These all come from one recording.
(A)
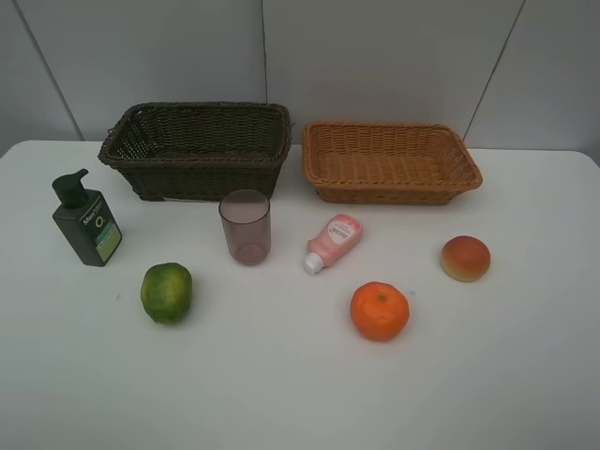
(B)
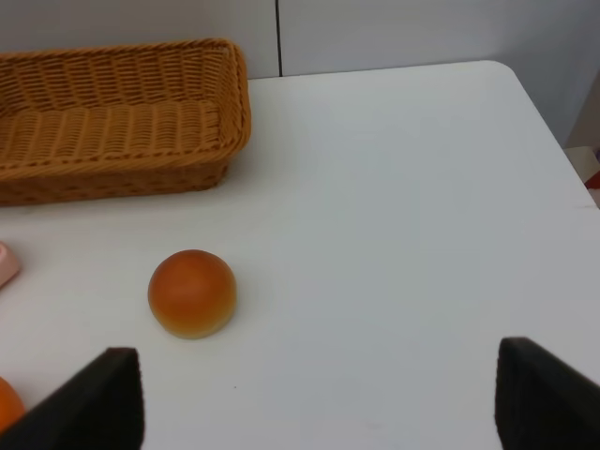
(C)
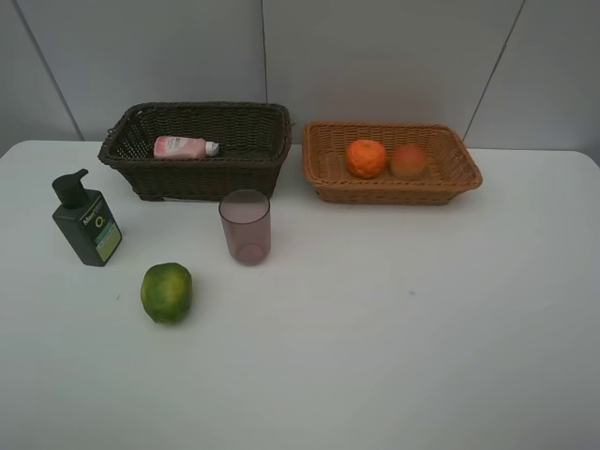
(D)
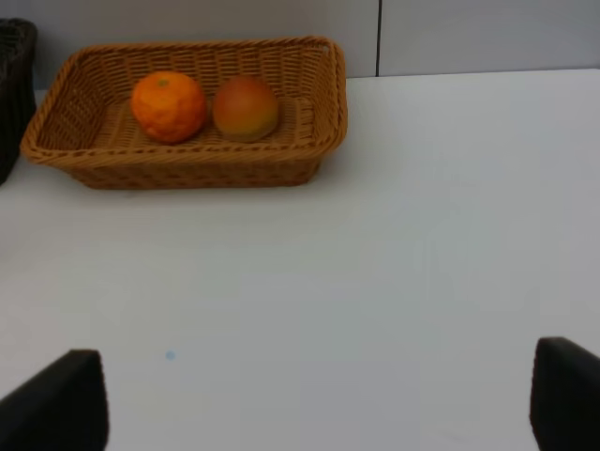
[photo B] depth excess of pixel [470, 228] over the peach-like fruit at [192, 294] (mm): 101
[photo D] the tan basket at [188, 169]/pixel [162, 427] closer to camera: pixel [162, 427]
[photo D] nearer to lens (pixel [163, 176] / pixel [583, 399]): pixel [583, 399]
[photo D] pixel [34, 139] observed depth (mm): 522
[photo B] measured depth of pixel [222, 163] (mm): 514
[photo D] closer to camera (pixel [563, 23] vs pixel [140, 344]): pixel [140, 344]
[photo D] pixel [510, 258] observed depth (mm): 484
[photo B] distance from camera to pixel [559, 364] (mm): 103
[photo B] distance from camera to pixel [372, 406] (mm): 399
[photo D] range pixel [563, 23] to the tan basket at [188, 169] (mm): 441
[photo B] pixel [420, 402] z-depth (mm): 400
